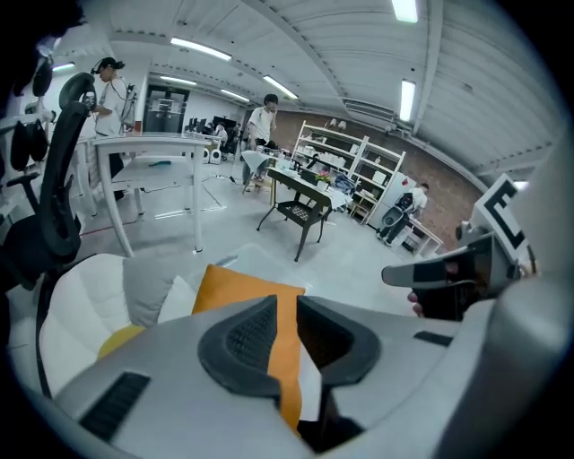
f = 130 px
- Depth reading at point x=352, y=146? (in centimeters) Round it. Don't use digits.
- three hundred two centimetres
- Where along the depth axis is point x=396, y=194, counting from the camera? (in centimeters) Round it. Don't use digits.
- two hundred sixty-five centimetres
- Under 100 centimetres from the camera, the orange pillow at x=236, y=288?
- yes
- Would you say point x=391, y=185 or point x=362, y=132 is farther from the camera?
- point x=362, y=132
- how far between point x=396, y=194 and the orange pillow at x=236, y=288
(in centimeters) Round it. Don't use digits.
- three hundred seventy-four centimetres
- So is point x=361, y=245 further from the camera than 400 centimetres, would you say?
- no
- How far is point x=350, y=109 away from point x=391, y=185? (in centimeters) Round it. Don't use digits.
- two hundred twenty-nine centimetres
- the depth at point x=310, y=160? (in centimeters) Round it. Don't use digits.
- three hundred eighty-four centimetres
